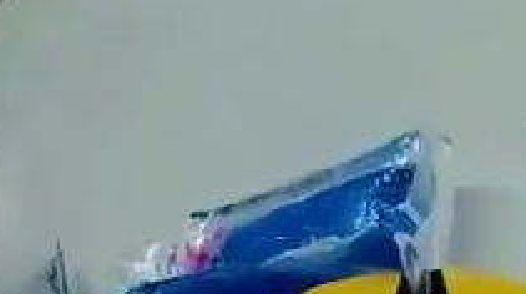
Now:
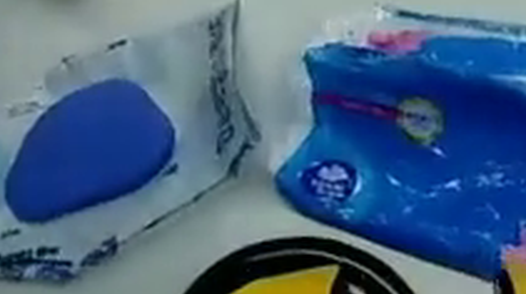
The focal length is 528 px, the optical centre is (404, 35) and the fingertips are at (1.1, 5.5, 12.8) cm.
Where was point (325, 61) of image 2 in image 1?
out of view
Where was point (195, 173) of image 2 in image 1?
out of view
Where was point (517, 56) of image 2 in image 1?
[304, 217]
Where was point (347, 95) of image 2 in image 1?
out of view
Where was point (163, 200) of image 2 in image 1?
out of view
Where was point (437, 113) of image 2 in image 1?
out of view
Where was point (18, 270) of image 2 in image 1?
out of view
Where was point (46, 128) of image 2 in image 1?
out of view
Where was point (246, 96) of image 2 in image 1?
out of view
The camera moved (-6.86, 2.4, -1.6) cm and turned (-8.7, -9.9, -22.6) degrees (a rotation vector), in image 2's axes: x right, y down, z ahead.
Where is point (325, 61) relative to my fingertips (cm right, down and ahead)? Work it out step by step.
Same point in image 1: out of view, so can't triangulate
Depth by eye ≈ 20.3 cm
Right of the camera = (x − centre x) × depth ÷ focal length = (325 − 404) × 20.3 ÷ 528 = -3.0 cm
Down from the camera = (y − centre y) × depth ÷ focal length = (61 − 35) × 20.3 ÷ 528 = 1.0 cm
Offset = (right, down, depth) − fingertips = (-3.0, 1.0, 20.3) − (1.1, 5.5, 12.8) = (-4.1, -4.5, 7.5) cm
Between the fingers? no
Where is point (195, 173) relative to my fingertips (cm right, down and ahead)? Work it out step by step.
Same point in image 1: out of view, so can't triangulate
Depth by eye ≈ 20.1 cm
Right of the camera ≈ -8.7 cm
Down from the camera ≈ 5.7 cm
Offset = (right, down, depth) − fingertips = (-8.7, 5.7, 20.1) − (1.1, 5.5, 12.8) = (-9.8, 0.2, 7.3) cm
Between the fingers? no
